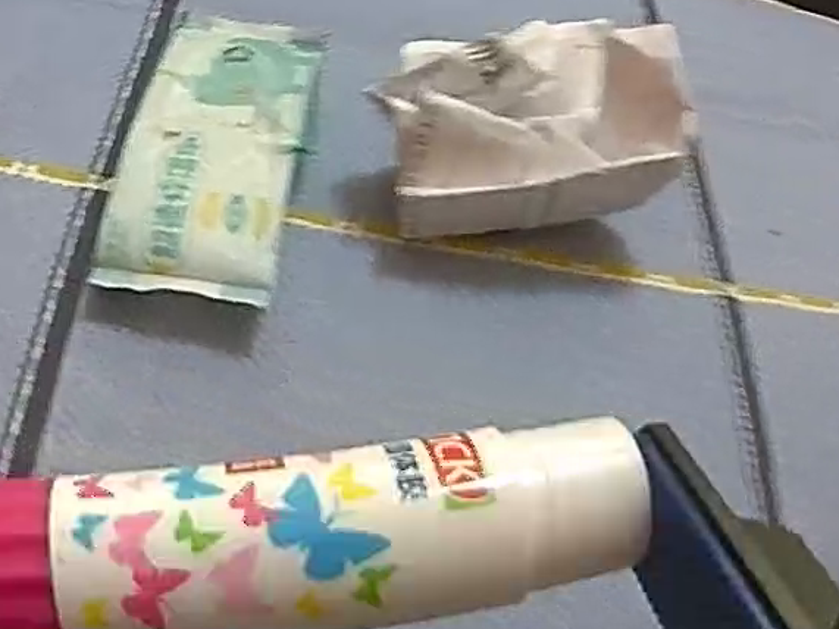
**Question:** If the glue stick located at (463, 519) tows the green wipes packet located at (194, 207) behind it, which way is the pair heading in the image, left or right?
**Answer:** Right.

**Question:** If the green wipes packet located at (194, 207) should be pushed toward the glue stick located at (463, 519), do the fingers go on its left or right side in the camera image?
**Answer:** Left.

